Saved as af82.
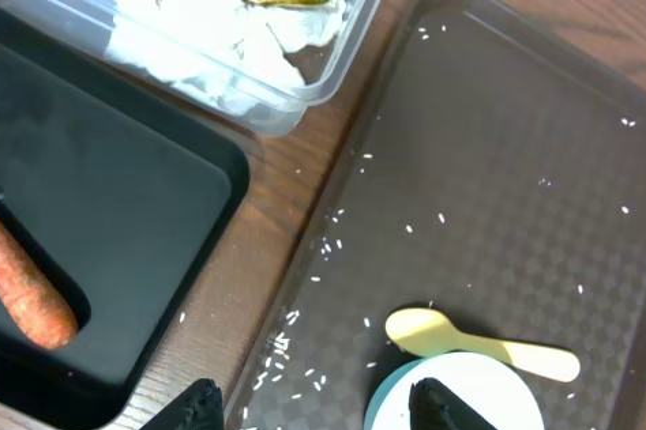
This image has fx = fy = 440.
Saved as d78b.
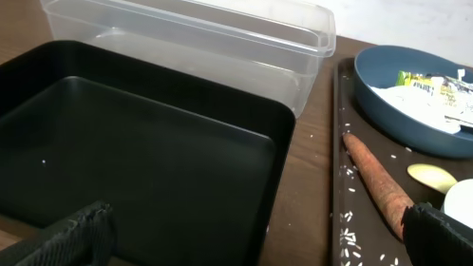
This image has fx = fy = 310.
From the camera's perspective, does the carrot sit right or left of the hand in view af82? Left
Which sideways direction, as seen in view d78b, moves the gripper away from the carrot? Left
